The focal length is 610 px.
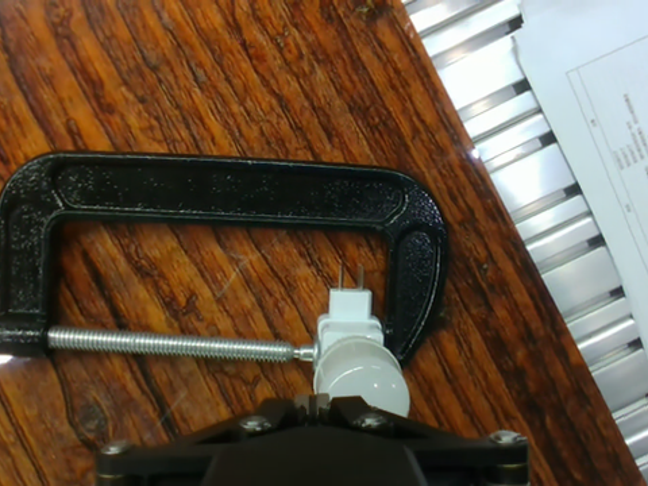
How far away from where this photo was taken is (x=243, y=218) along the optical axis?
399 mm

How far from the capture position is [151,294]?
41.3 centimetres

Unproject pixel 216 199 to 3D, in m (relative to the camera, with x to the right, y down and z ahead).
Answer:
(-0.071, -0.029, 0.400)

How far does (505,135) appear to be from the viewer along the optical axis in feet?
1.352

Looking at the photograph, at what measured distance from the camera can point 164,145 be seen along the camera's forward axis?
0.404 meters

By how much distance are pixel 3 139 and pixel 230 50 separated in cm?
15.9

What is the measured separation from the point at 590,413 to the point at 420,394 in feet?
0.396

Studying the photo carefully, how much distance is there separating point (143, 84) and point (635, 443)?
16.53 inches

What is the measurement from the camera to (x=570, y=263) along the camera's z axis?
42.1 cm

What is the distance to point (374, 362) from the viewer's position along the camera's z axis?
1.036ft

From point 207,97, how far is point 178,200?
7.0 cm

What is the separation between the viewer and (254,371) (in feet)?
1.377

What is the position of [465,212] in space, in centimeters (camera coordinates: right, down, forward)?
(9.6, -2.1, 41.4)

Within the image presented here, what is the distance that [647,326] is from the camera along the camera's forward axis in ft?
1.392

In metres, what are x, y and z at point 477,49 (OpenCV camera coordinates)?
(0.102, -0.129, 0.406)

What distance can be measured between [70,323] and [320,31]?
0.256m

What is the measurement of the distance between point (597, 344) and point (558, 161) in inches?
5.16

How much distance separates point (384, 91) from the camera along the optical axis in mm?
405
